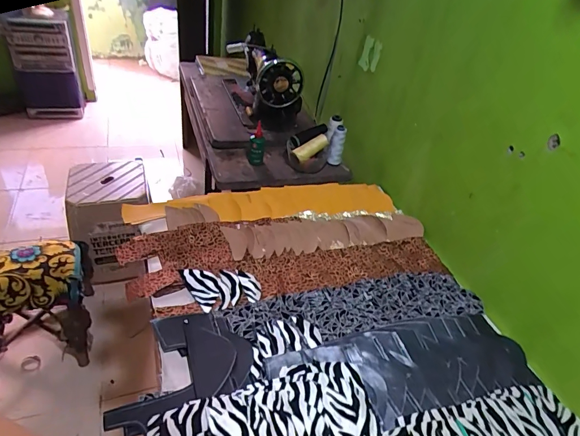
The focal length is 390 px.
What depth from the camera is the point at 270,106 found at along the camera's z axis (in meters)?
1.20

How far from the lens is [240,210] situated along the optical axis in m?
0.90

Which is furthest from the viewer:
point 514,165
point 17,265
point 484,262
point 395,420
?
point 17,265

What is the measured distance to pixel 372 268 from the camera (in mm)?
814

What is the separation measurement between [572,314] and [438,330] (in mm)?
205

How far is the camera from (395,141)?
101.9 cm

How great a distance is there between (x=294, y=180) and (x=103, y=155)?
71.49 inches

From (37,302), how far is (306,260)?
87.9 cm

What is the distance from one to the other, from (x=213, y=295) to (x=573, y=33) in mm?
711

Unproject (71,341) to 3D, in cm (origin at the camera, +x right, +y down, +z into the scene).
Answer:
(-72.8, 41.2, 130.0)

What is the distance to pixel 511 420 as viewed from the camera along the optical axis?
0.58 meters

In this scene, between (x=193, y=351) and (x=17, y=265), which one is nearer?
(x=193, y=351)

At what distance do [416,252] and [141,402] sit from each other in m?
0.61

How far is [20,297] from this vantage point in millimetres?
1144

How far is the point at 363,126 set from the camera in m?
1.18

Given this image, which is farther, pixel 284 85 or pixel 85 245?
pixel 85 245

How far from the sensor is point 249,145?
3.508 feet

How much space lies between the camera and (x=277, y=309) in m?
0.69

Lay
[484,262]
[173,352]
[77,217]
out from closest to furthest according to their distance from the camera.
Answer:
[173,352], [484,262], [77,217]

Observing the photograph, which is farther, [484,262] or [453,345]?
[484,262]

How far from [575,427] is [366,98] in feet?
3.02

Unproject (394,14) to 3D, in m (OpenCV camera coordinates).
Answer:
(0.284, -0.551, 1.057)

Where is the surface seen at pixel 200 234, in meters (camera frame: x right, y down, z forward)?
(-0.186, 0.035, 0.815)
